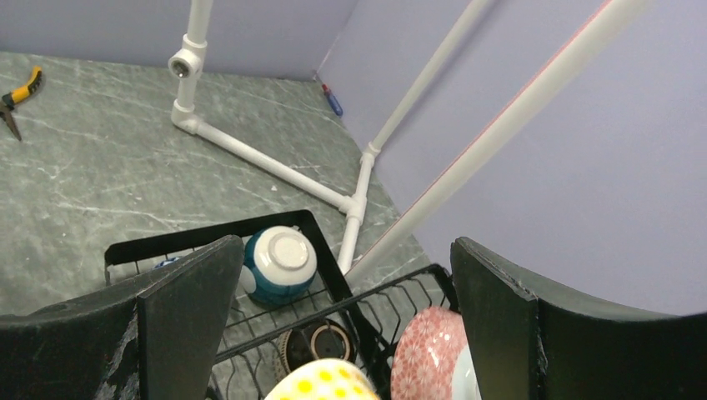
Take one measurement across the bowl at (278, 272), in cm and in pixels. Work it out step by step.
True size ≈ 11.0 cm
Edge pixels: (272, 305), (285, 227)
Apparent size = sqrt((285 - 272)^2 + (305 - 227)^2) = 79 px
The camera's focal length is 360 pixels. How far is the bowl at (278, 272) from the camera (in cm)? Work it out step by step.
Depth = focal length * true size / apparent size = 360 * 11.0 / 79 = 50.1 cm
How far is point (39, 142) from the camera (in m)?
0.512
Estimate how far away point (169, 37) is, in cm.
69.8
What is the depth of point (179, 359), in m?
0.098
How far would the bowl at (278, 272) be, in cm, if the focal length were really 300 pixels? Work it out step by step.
Depth = focal length * true size / apparent size = 300 * 11.0 / 79 = 41.8 cm
